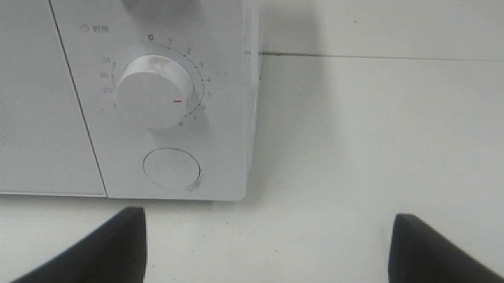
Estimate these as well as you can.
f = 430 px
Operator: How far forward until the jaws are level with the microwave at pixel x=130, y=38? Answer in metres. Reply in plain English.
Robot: The gripper's remaining advance to be level with the microwave at pixel x=130, y=38 is 0.120 metres.
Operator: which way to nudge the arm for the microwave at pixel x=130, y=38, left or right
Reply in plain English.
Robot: To center on the microwave at pixel x=130, y=38, the arm must translate left.
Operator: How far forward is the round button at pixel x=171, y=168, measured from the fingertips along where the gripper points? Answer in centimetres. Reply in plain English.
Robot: Depth-wise, along the approach, the round button at pixel x=171, y=168 lies in front of the fingers by 14.5 centimetres.
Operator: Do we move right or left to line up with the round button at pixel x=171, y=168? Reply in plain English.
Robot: In the photo, the round button at pixel x=171, y=168 is found to the left of the gripper.
